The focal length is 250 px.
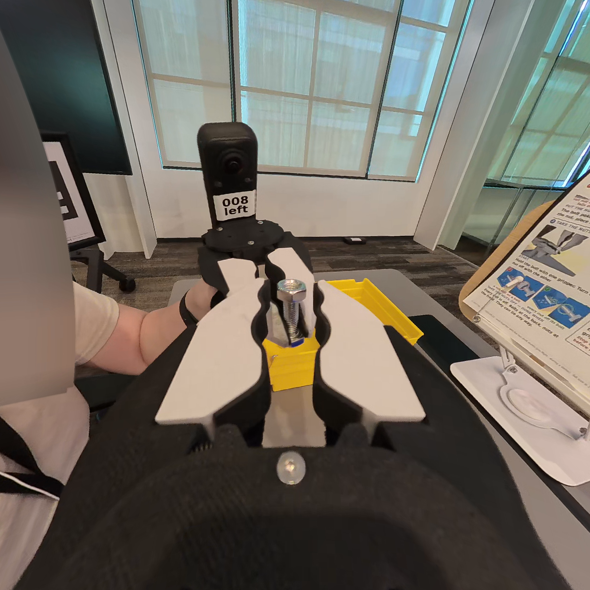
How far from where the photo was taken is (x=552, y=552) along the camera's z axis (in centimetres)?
29.2

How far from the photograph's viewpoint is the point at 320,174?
2.868 metres

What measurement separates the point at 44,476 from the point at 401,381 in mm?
370

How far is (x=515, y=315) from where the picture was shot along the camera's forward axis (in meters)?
0.400

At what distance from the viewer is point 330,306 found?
0.106 m

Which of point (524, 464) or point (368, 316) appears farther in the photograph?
point (524, 464)

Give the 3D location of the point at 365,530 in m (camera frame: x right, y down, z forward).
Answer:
(0.012, 0.040, 0.042)

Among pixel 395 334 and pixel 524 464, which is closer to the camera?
pixel 395 334

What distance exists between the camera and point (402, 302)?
28.64 inches

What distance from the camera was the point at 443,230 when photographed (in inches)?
133.77

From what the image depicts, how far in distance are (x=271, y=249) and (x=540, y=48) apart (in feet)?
12.756

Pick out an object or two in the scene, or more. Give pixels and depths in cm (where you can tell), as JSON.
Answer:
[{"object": "yellow bin", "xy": [376, 306]}, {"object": "white stand", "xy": [476, 374], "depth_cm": 51.0}, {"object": "nut", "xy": [291, 290], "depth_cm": 14.0}]

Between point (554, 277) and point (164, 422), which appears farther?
point (554, 277)

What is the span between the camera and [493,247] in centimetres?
335.2

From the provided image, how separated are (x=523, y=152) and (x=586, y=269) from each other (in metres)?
4.520

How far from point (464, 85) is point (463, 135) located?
0.507m

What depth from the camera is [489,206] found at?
3569mm

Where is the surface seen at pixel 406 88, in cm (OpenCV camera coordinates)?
(117.7, -219.2, 262.2)
